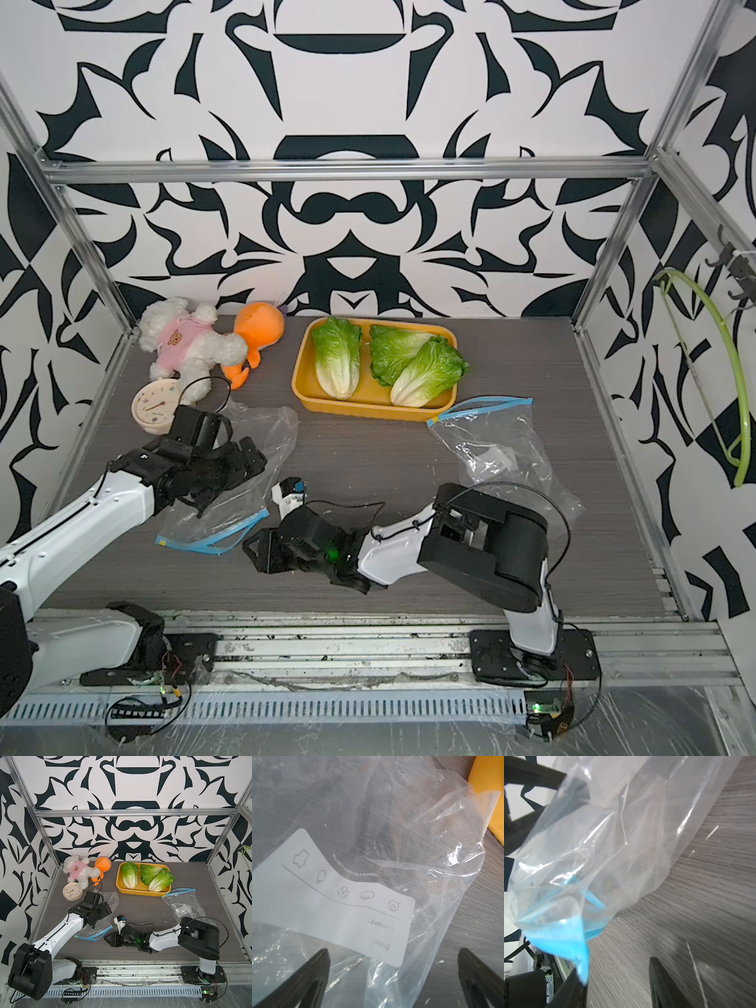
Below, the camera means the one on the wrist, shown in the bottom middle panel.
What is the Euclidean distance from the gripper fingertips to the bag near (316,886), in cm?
9.7 cm.
